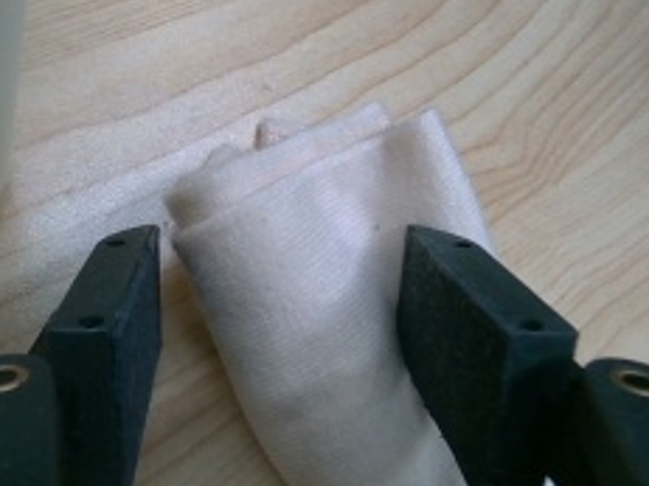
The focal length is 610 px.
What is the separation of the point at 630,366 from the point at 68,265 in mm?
89

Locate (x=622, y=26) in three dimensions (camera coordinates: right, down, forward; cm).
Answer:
(9.9, -7.4, 22.6)

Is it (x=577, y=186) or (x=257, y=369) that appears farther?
(x=577, y=186)

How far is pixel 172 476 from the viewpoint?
102 millimetres

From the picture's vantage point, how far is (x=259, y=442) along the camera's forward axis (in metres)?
0.108

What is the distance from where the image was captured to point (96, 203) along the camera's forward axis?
0.382 ft

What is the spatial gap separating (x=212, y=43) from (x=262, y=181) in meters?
0.068

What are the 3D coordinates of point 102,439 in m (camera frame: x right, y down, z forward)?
(-0.026, 0.023, 0.068)

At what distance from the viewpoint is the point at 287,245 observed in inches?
3.65

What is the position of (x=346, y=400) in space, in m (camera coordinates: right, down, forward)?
(0.003, 0.023, 0.092)

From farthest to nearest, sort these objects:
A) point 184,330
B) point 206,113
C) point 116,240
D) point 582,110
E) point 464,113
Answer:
point 582,110
point 464,113
point 206,113
point 184,330
point 116,240

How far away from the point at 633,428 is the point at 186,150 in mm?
97

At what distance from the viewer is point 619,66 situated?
215 mm

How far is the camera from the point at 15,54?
0.236 ft

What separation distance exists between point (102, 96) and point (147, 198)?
0.086 ft

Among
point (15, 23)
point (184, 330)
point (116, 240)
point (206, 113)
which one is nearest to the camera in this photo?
point (15, 23)

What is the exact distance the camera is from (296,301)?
0.301ft

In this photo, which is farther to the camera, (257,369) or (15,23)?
(257,369)

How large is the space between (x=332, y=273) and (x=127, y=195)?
0.164 ft

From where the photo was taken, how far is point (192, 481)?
0.338ft

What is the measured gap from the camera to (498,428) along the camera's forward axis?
0.076 metres

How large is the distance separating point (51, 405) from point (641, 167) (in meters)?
0.185

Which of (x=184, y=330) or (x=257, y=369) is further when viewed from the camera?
(x=184, y=330)
